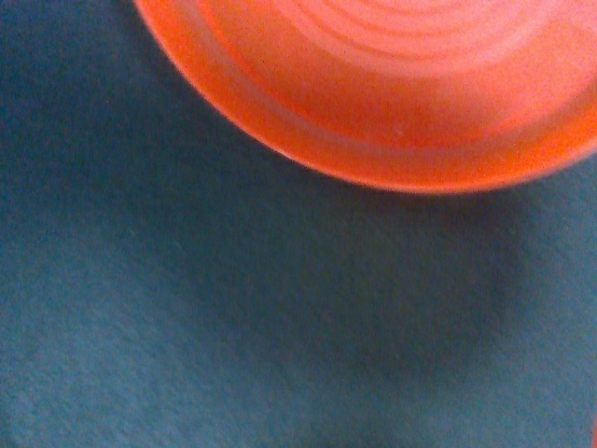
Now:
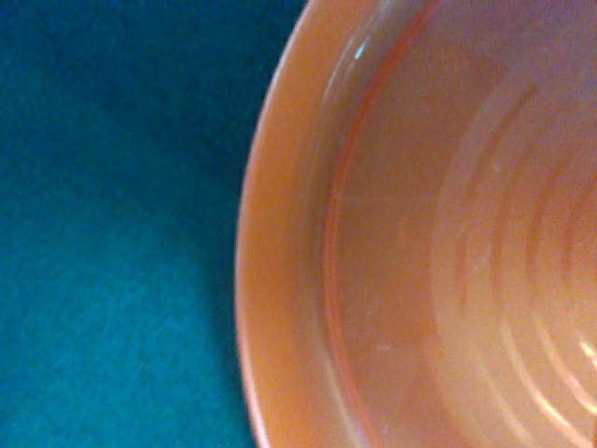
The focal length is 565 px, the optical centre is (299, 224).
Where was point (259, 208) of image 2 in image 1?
out of view
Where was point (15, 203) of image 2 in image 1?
out of view
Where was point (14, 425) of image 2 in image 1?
[18, 118]
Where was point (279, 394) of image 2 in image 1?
[166, 21]
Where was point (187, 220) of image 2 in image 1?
out of view
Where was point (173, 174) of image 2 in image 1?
out of view
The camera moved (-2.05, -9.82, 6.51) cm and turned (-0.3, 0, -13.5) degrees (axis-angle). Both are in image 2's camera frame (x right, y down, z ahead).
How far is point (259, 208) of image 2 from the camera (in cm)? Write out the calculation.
Match in image 1: out of view, so can't triangulate
Estimated depth ≈ 10.1 cm
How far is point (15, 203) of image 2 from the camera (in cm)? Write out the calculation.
Match in image 1: out of view, so can't triangulate
Estimated depth ≈ 12.1 cm
